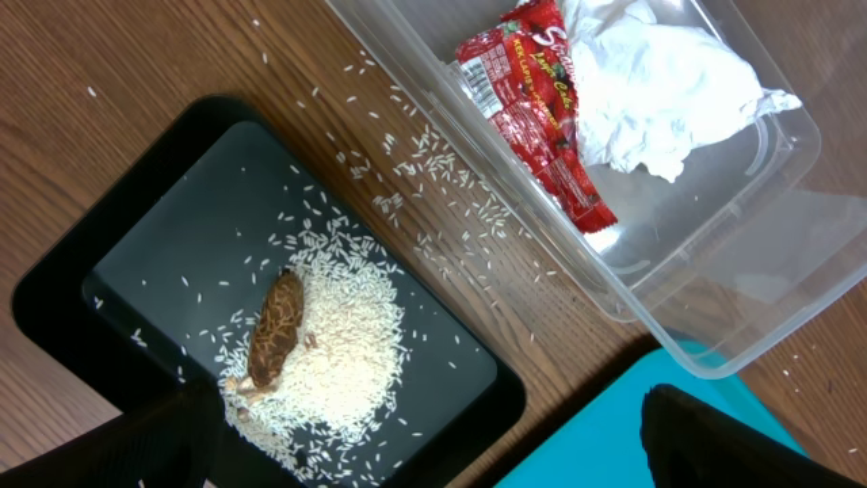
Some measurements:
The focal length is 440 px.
left or right from the fingertips to the red wrapper:
right
the black tray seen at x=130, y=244 left/right of gripper:
left
the red wrapper forward distance from tips along the gripper's axis (centimetres):
19.5
Vertical end effector aim correction toward the red wrapper (wrist cam):
up
